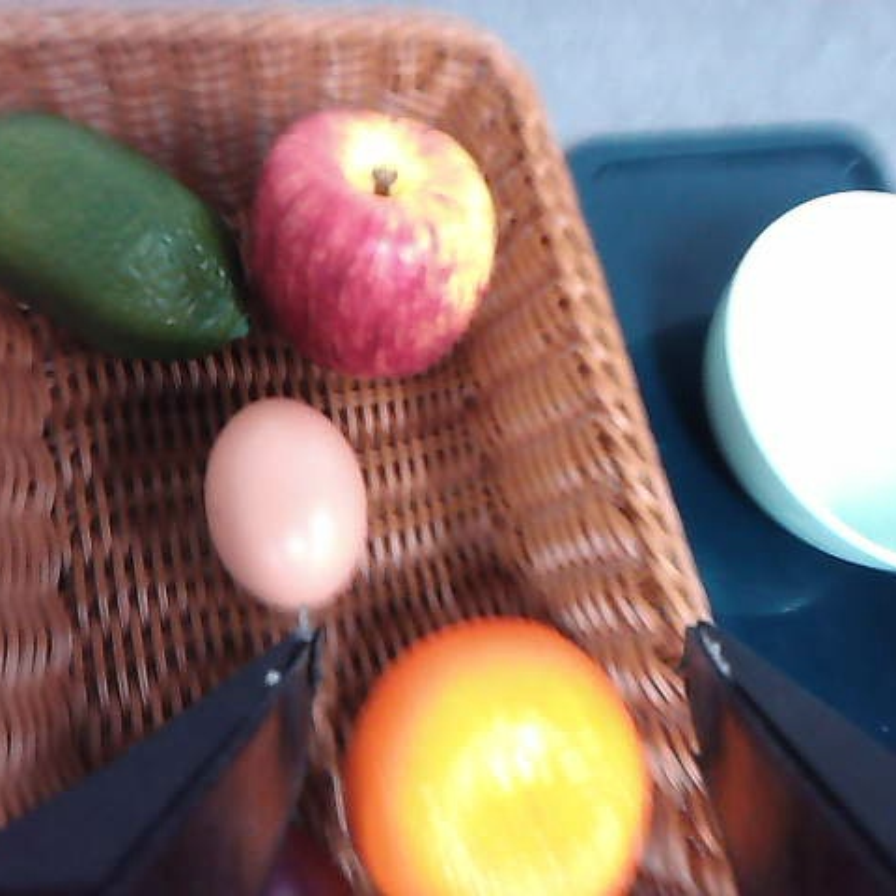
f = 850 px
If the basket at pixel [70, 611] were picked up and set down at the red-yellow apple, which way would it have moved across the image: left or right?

right

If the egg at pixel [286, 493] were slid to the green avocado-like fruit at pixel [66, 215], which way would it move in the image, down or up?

up

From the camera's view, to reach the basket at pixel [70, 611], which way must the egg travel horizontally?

left

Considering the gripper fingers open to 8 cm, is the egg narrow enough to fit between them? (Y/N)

Y

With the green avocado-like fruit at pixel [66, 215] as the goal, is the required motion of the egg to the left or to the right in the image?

left

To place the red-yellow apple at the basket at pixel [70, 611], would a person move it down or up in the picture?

down

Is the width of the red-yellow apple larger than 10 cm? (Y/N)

N

